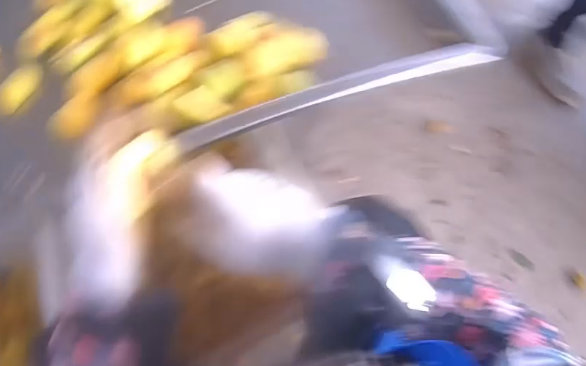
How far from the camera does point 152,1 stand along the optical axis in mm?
590

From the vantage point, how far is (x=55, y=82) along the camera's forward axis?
21.46 inches

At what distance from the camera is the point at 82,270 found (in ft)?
1.017

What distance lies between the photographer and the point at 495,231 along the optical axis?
3.052ft

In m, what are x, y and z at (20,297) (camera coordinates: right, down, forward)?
(-0.581, 0.211, 0.790)

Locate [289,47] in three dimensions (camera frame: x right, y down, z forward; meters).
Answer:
(-0.006, -0.173, 0.549)

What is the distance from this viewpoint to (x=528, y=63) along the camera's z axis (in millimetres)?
1069

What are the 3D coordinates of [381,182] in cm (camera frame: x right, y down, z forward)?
(19.4, -0.4, 97.5)

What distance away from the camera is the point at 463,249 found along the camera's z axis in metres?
0.922

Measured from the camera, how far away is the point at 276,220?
13.44 inches

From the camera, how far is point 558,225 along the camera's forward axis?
3.074 feet

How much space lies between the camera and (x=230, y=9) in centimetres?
67.2
